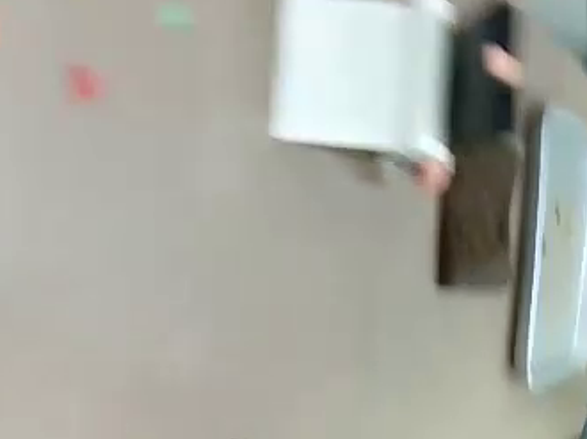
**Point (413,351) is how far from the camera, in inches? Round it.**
Looking through the camera, point (413,351) is about 22 inches away.

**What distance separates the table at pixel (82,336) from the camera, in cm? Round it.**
The range from the camera to the table at pixel (82,336) is 32 centimetres.

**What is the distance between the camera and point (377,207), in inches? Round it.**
The camera is separated from point (377,207) by 20 inches.

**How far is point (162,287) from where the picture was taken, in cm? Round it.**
In this image, the depth of point (162,287) is roughly 36 centimetres.

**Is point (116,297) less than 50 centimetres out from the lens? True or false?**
true

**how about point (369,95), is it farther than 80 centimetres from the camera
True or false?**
false

